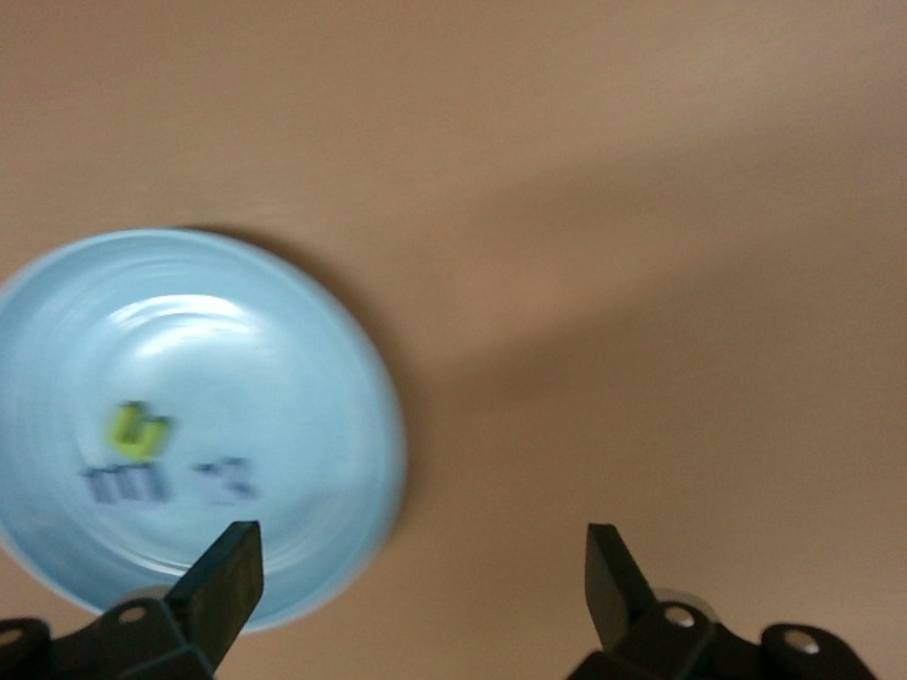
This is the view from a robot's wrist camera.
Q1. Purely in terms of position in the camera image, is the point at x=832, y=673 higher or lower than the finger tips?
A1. In the camera image, the point at x=832, y=673 appears lower than the finger tips.

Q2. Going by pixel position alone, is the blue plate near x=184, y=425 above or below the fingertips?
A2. The blue plate near x=184, y=425 appears above the fingertips in the photo.

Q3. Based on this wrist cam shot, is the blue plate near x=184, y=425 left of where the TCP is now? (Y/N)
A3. Y

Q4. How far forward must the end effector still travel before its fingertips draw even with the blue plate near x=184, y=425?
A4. Close to 10.7 cm.

